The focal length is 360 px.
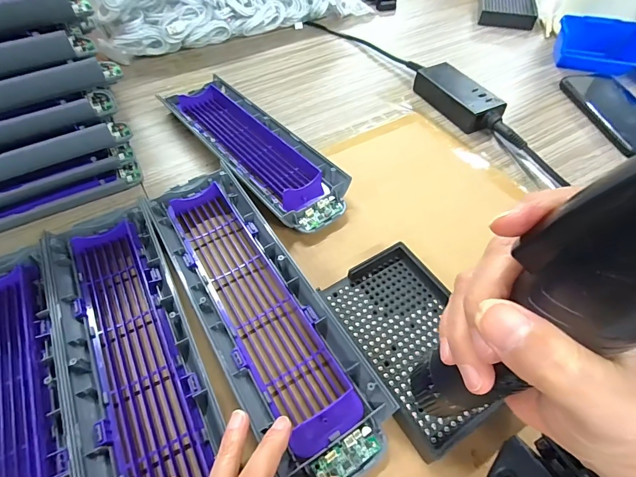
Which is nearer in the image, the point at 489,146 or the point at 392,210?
the point at 392,210

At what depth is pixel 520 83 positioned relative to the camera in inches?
21.62

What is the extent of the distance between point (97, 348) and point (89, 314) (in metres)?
0.033

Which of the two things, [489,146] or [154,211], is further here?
[489,146]

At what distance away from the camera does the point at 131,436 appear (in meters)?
0.229

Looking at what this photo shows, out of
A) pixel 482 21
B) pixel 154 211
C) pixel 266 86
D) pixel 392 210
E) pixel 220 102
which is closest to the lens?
pixel 154 211

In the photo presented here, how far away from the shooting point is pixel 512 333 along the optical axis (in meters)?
0.114

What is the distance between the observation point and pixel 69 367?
0.784 feet

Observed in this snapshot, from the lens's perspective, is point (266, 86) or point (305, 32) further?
point (305, 32)

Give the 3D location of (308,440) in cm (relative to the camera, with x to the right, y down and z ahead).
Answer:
(-0.7, 12.9, 22.8)

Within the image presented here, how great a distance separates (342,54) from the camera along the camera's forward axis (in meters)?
0.584

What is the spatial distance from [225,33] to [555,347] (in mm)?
635

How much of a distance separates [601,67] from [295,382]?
625 mm

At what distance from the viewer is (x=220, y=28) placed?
569 mm

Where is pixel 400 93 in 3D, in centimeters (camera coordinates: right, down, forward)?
(11.5, -20.5, 51.1)

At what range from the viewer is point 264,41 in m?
0.614

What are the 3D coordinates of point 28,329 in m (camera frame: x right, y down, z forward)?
(-0.214, 0.067, 0.257)

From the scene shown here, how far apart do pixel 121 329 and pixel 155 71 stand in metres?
0.441

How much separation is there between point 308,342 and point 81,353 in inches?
6.46

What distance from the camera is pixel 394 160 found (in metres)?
0.419

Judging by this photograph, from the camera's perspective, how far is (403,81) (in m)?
0.537

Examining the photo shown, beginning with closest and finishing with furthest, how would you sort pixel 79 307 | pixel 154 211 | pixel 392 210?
1. pixel 79 307
2. pixel 154 211
3. pixel 392 210

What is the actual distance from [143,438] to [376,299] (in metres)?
0.189
